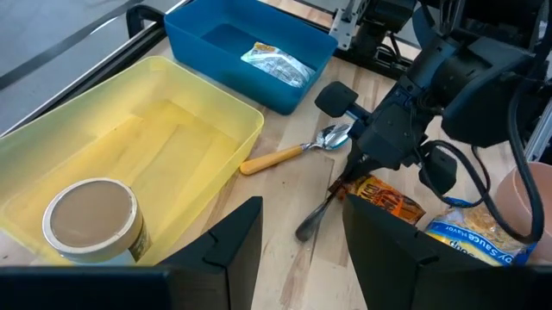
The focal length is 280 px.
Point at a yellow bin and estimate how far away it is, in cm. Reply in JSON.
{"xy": [128, 155], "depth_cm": 35.8}
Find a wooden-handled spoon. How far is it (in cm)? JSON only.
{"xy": [285, 156], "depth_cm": 40.2}
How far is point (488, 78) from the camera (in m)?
0.210
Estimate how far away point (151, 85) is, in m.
0.414
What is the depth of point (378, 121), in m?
0.291
